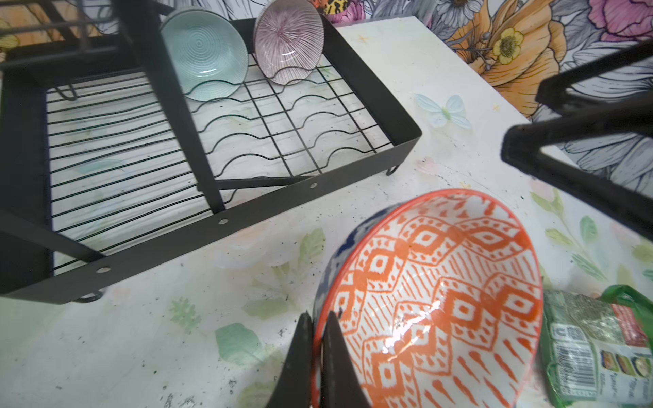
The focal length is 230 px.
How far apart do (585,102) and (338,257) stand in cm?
19.7

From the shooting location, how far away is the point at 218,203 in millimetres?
196

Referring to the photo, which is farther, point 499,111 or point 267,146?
point 499,111

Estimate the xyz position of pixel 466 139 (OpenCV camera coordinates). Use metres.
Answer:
(0.260, -0.094, 0.403)

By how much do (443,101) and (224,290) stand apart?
0.48 meters

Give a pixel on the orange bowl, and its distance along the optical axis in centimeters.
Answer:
[441, 300], 14.1 centimeters

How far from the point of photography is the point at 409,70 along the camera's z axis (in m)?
0.47

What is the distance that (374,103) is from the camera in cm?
34.6

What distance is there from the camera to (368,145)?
1.106 feet

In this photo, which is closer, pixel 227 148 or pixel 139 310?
pixel 139 310

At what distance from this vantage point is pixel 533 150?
0.352 feet

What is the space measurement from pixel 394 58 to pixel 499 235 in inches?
18.55

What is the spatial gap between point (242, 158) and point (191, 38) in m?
0.16

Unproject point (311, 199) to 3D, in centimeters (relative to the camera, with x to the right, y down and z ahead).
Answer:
(-0.9, 0.3, 27.2)

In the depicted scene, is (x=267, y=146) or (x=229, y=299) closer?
(x=229, y=299)

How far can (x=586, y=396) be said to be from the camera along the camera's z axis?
0.748 feet

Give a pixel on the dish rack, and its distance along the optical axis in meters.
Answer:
(158, 247), 0.201 meters

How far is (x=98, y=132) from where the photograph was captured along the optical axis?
0.969 ft

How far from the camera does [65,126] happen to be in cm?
28.6
